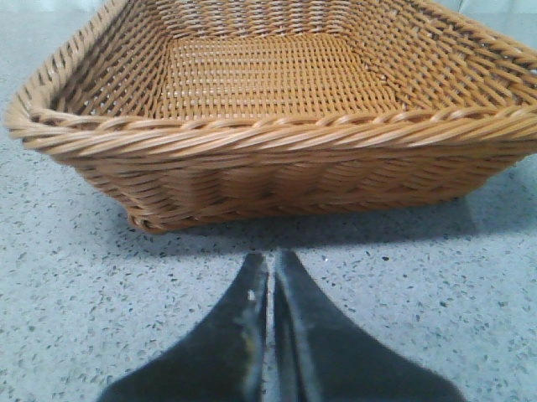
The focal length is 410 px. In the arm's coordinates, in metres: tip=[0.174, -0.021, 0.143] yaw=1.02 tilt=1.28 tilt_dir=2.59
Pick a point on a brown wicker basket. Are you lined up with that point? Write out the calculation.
Brown wicker basket: at (278, 143)
Going straight down, the gripper lands at: (261, 378)
Offset right in the image ≈ 0.003 m
Offset up in the image ≈ 0.053 m
Image right, in the arm's axes = (cos(yaw), sin(yaw)) = (cos(1.02), sin(1.02)) = (0.523, 0.852)
Image up, in the arm's axes = (-sin(yaw), cos(yaw)) = (-0.852, 0.523)
Move = offset right · image right + offset up · image up = 0.003 · (0.523, 0.852) + 0.053 · (-0.852, 0.523) = (-0.044, 0.030) m
Goal = tip + move = (0.174, -0.021) + (-0.044, 0.030) = (0.130, 0.009) m
Distance to move = √((-0.044)² + 0.030²) = 0.053 m
Lined up (within 0.02 m)? 0.053 ≥ 0.02, so no
